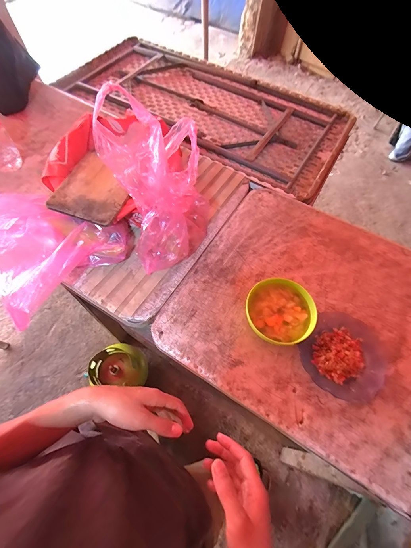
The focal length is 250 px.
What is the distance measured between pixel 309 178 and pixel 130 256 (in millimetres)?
689

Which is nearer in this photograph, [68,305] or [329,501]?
[329,501]

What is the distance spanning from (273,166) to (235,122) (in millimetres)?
292

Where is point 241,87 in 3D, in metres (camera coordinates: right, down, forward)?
(0.160, -0.839, 1.146)

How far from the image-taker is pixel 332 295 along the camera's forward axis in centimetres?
65.2

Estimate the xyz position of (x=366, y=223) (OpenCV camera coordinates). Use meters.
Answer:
(1.144, -0.362, 1.812)

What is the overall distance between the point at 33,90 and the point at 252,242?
3.311 feet

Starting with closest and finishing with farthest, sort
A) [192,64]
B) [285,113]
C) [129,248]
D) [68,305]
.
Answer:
[129,248] < [285,113] < [192,64] < [68,305]

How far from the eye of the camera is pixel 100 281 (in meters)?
0.65

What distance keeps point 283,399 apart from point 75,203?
642mm

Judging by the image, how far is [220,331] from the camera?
23.70 inches

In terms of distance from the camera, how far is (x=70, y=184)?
2.094 ft

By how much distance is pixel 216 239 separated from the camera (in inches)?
28.73

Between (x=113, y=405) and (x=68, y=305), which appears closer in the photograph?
(x=113, y=405)

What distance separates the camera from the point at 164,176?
518mm

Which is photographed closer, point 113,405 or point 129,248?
point 113,405

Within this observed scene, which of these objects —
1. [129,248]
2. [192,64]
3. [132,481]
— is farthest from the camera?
[192,64]

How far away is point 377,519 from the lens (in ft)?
3.40

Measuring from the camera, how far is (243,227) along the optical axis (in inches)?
29.33

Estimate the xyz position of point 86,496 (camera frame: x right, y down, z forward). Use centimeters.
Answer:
(-12.6, 23.6, 27.0)

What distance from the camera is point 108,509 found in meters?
0.27

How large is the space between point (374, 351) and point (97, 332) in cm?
126.2
